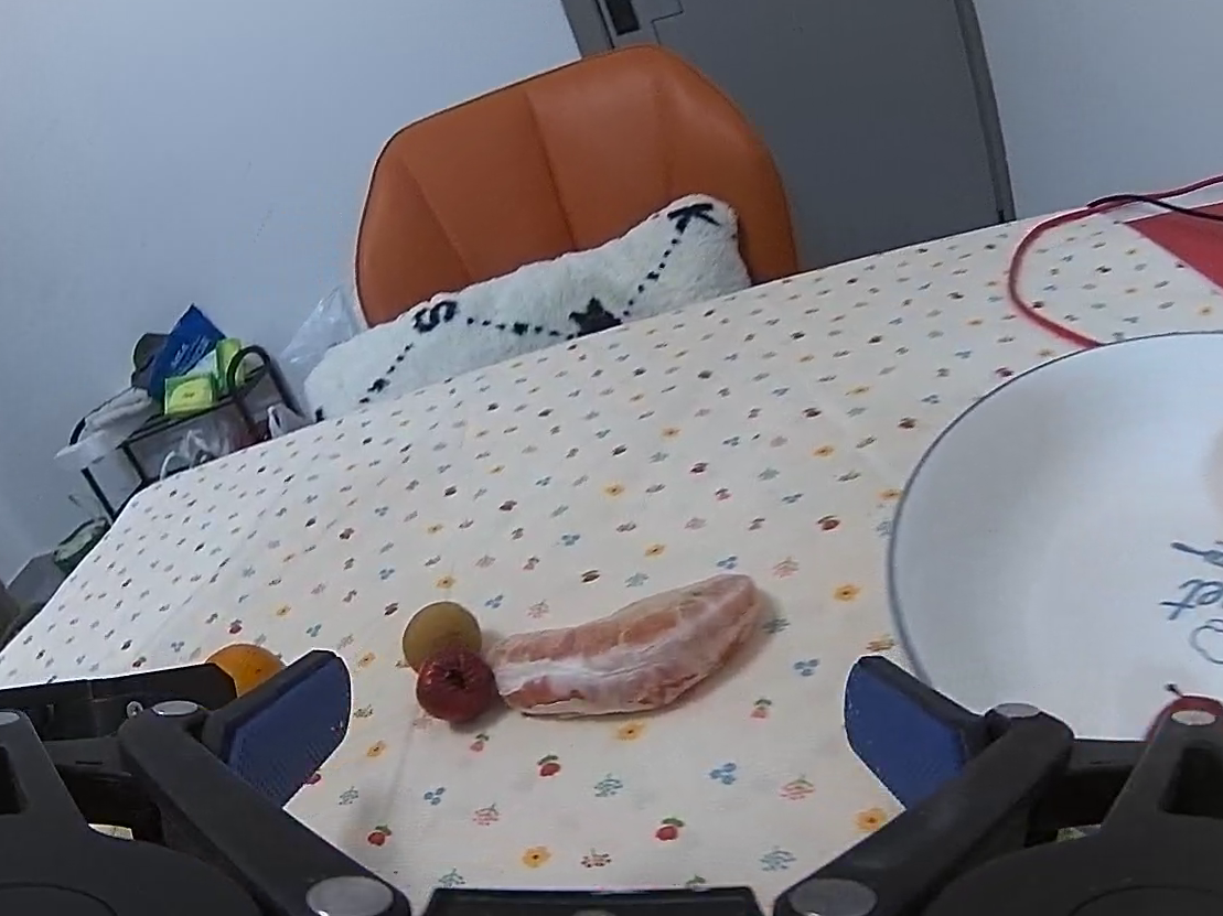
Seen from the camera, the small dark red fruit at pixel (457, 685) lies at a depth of 9.9 in.
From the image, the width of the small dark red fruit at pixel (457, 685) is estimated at 1.0 in.
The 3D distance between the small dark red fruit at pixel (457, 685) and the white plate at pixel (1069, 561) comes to 7.6 in.
